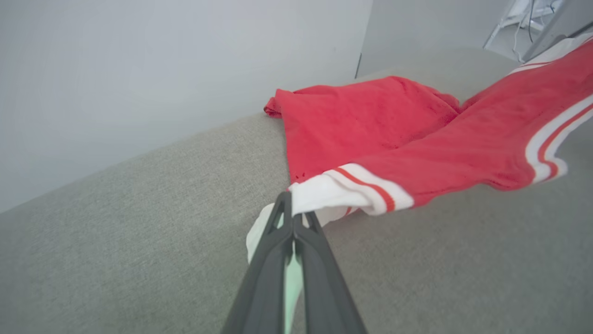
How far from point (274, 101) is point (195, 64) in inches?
8.32

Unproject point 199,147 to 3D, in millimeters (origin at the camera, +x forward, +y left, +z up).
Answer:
(305, 126, 17)

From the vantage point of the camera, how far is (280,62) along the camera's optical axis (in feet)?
1.783

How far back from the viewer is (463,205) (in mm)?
248

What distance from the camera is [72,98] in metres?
0.366

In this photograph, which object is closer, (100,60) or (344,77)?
(100,60)

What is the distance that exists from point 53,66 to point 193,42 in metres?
0.212

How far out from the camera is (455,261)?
210 mm

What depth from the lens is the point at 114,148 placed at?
46.3cm

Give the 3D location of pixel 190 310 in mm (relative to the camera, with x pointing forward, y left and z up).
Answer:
(179, 83, -119)

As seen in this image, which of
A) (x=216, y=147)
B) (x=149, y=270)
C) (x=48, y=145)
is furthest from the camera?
(x=48, y=145)

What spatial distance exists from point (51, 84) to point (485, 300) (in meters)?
0.617

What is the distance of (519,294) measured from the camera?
0.644 feet

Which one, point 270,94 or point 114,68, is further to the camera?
point 270,94

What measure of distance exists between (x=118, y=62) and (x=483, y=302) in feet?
1.868

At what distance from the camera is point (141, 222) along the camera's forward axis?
22.9cm

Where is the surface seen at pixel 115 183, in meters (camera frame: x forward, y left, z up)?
(0.266, 0.212, -0.027)

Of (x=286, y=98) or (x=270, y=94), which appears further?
(x=270, y=94)

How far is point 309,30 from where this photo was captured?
527mm

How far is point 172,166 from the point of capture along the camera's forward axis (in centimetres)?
28.3

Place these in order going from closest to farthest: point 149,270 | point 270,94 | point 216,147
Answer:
point 149,270 < point 216,147 < point 270,94

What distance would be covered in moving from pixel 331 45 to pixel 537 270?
58.0cm

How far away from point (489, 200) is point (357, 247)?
0.173 meters
